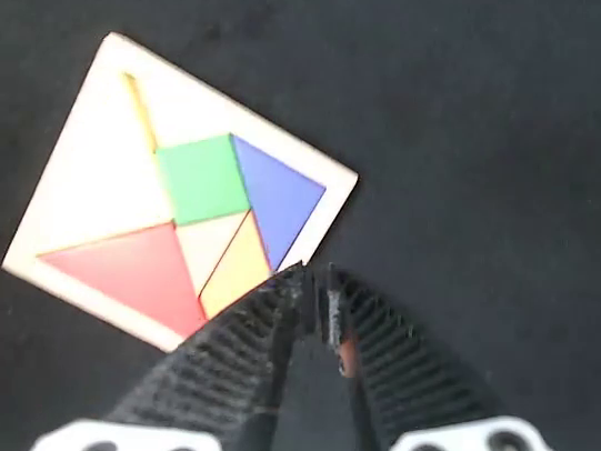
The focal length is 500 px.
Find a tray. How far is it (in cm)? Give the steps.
Location: (279, 147)
Edge pixels: (111, 323), (235, 101)
Span in pixels = √((235 - 111)² + (323 - 101)²) = 254 px
Physical span ≈ 12.7 cm
Distance = focal length · physical span / span in pixels = 500 · 12.7 / 254 = 25.0 cm
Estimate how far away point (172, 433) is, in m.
0.08
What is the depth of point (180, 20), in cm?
22.4
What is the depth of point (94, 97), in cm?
23.0
